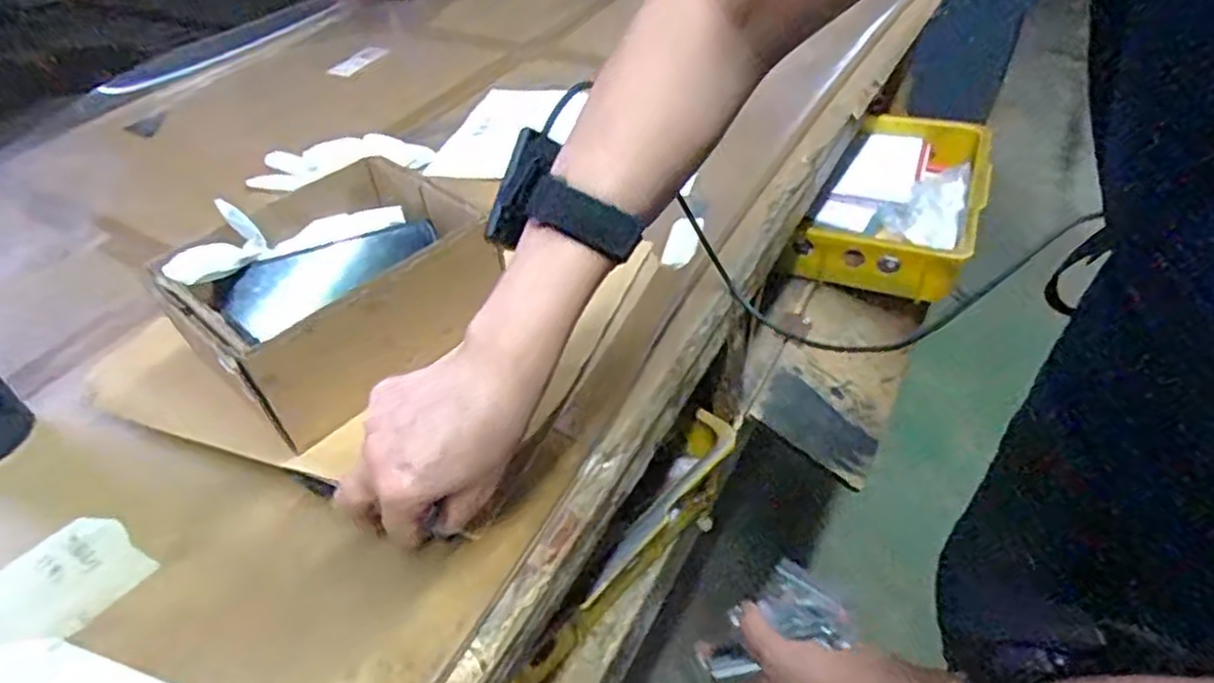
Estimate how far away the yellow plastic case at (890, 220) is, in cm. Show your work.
Edge pixels: (912, 116), (875, 294)
Actual size ≈ 25.3 cm
Size in the image = √((912 - 875)² + (294 - 116)²) = 182 px
Focal length ≈ 710 px
Distance = focal length · actual size / size in the image = 710 · 25.3 / 182 = 98.7 cm
